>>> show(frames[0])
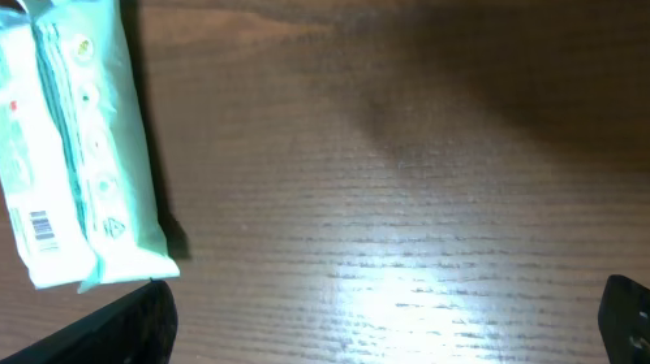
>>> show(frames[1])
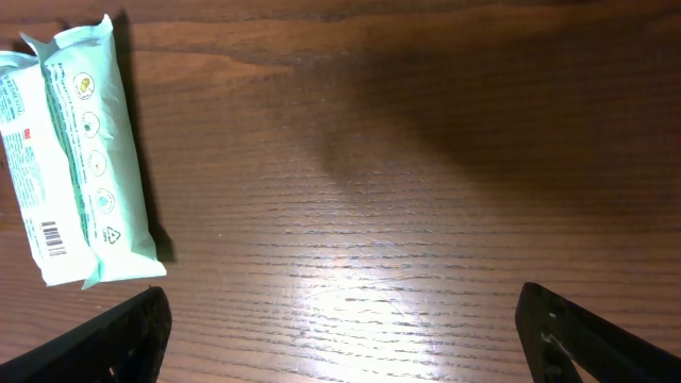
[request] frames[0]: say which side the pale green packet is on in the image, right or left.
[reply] Left.
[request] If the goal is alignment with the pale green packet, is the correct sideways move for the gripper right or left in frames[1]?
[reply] Left.
